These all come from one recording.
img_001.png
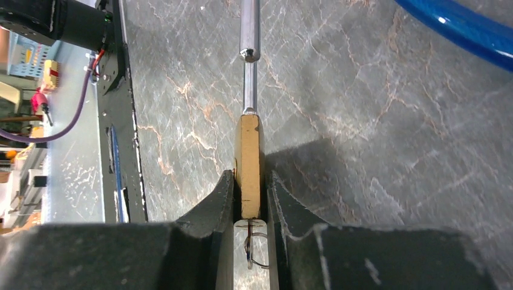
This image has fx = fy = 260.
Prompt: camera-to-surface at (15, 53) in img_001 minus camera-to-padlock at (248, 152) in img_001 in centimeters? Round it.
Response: It's 55 centimeters deeper.

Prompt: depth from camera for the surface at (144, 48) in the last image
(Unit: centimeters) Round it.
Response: Roughly 34 centimeters from the viewpoint.

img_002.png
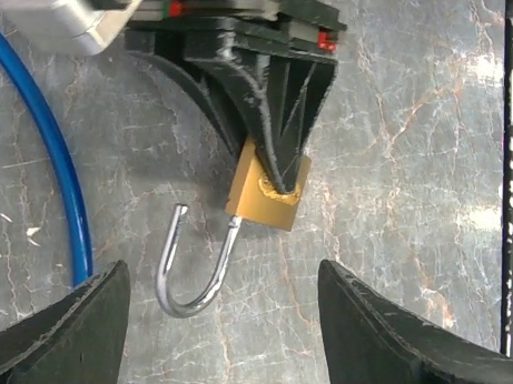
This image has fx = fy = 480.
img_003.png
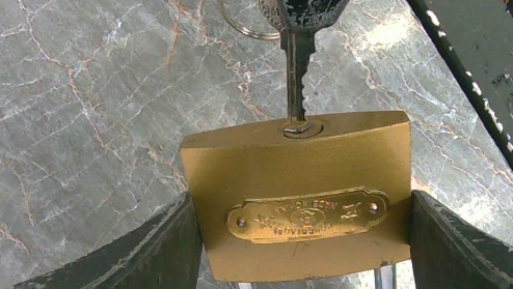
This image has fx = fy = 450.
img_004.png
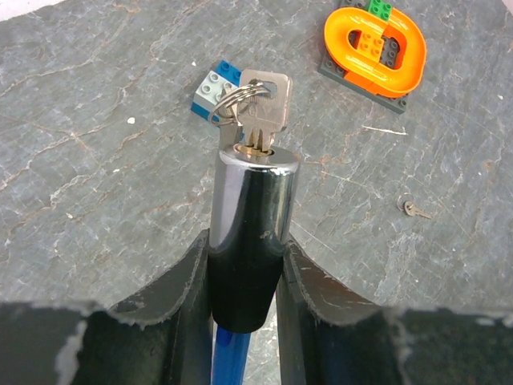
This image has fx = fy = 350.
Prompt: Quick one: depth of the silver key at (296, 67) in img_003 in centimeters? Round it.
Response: The silver key at (296, 67) in img_003 sits about 12 centimeters away.

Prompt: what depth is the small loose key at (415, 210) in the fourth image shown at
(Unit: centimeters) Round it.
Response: 43 centimeters from the camera.

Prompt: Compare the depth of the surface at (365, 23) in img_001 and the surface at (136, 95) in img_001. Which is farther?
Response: Farther: the surface at (136, 95) in img_001

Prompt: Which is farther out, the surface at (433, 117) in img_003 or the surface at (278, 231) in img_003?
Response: The surface at (433, 117) in img_003, I'd say.

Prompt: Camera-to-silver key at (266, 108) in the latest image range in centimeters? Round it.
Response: I'd say 10 centimeters.

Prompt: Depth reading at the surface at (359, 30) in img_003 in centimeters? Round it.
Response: 21 centimeters or so.

